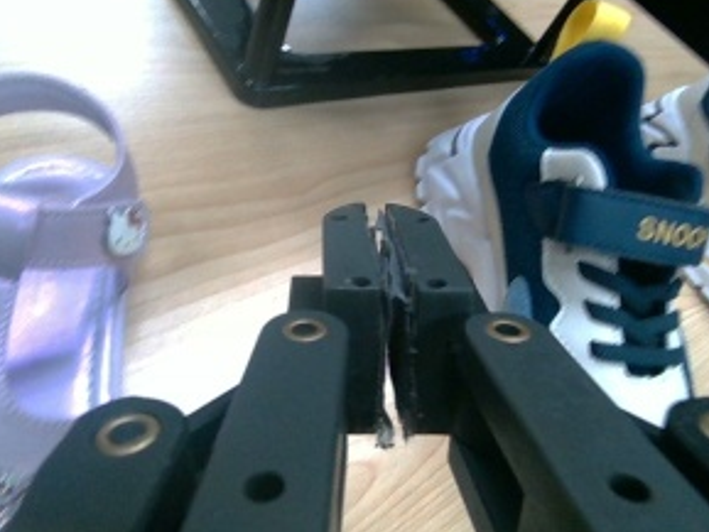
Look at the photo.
Q1. is the surface at (366,464) more distant from the lens than the surface at (263,405)
A1. yes

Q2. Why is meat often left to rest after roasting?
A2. So it keeps more of its juices.

Q3. Please compare the surface at (567,165) and the surface at (651,163) and say which is nearer to the camera. Tell me briefly.
A3. I'd say the surface at (567,165).

Q4. The surface at (621,351) vs the surface at (450,1): is the first one farther from the camera?
A4. no

Q5. how far is the sneaker strap at (639,221) from the surface at (450,1) in real life
Roughly is fine. Tell me briefly.
A5. Somewhere around 33 cm.

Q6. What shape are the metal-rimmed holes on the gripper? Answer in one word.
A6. Round

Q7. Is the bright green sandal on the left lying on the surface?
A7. The sandal is pale purple, not green.

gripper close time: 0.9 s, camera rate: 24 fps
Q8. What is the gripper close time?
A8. The gripper close time is 0.9 s.

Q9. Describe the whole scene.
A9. A black gripper with its jaws nearly closed points over a light wood-grain surface. A shiny lavender sandal is on the left, and a navy and white sneaker is on the right with part of another shoe beside it. A black frame stands at the back.

